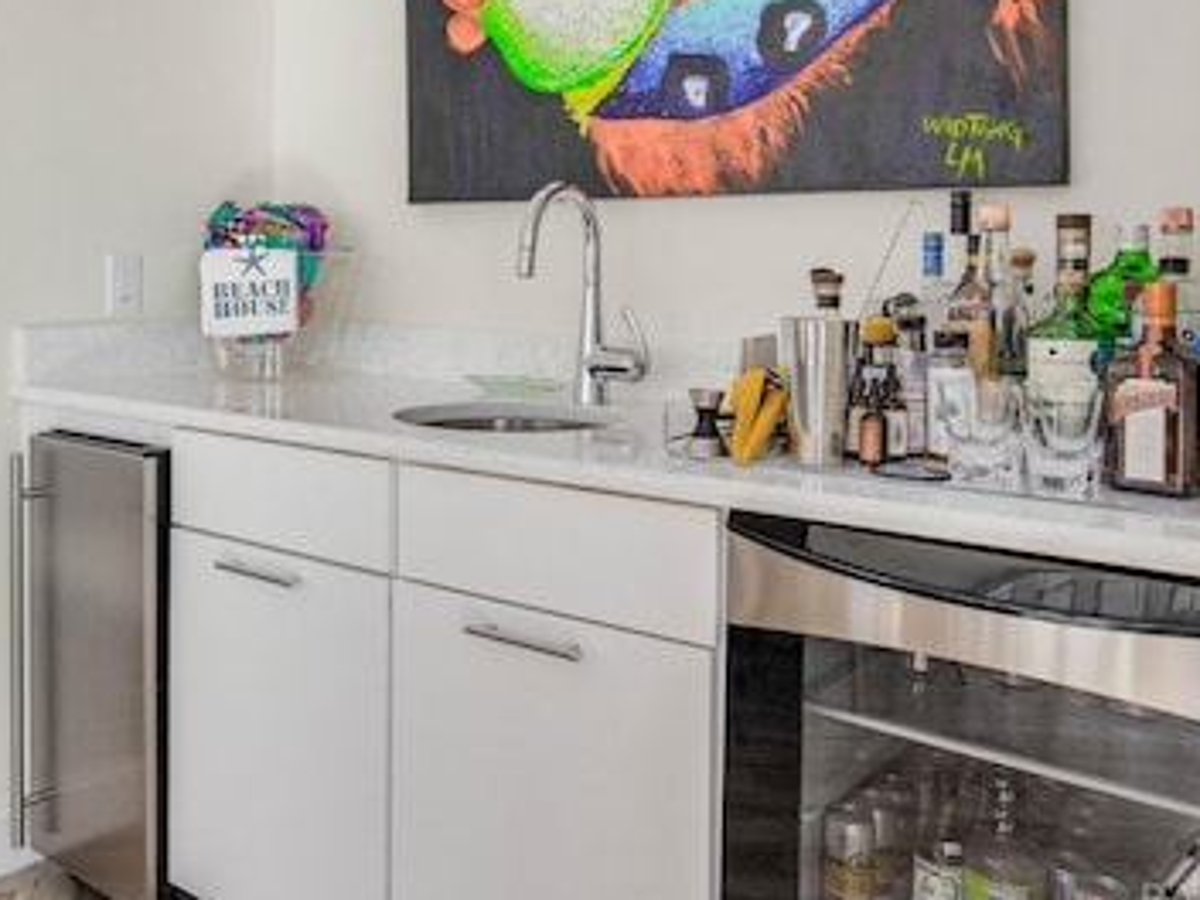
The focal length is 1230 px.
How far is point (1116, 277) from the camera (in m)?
1.427
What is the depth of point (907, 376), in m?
1.471
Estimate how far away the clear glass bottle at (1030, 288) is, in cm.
165.2
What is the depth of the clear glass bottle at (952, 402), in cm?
139.4
